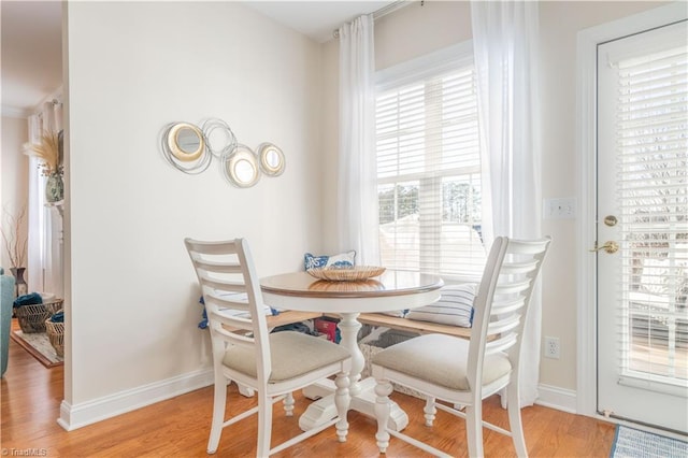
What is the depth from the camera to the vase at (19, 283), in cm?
499.2
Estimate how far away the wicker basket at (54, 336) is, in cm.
300.8
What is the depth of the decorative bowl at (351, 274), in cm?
174.9
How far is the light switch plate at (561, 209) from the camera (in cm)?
217.4
